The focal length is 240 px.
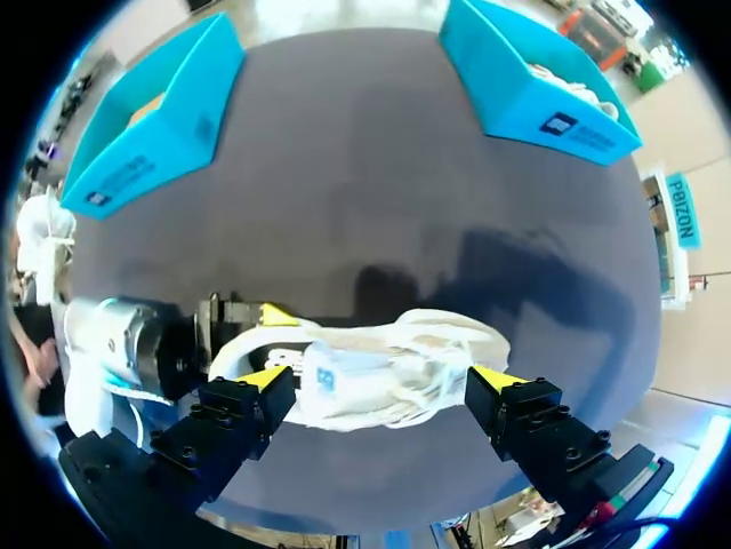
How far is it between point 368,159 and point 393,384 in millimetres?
253

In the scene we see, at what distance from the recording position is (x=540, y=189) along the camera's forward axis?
296mm

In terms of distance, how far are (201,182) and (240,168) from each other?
68 mm

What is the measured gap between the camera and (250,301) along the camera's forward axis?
0.829 ft

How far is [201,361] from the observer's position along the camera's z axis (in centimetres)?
18.1

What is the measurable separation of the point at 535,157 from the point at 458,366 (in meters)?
0.352

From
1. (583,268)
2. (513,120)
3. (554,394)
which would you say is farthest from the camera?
(583,268)

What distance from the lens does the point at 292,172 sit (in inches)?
10.37

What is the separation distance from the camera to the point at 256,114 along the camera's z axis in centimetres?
26.1

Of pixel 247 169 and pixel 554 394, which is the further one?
pixel 247 169

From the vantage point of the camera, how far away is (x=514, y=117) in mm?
234

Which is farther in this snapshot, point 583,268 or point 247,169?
point 583,268

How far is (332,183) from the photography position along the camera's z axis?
0.877ft

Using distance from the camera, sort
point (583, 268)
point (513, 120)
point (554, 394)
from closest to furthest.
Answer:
point (554, 394)
point (513, 120)
point (583, 268)

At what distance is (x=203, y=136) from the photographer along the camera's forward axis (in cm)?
21.7

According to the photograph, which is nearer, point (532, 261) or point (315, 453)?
point (315, 453)

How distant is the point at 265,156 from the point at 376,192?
6.30 inches

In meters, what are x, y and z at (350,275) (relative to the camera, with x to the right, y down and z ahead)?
(-0.035, -0.007, 0.265)

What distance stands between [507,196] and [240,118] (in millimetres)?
415

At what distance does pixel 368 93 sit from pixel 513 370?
448mm

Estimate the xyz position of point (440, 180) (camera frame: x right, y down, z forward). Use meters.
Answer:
(0.074, -0.128, 0.280)

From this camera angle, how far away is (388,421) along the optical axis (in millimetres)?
169

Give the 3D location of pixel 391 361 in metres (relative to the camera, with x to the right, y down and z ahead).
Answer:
(0.007, 0.062, 0.177)
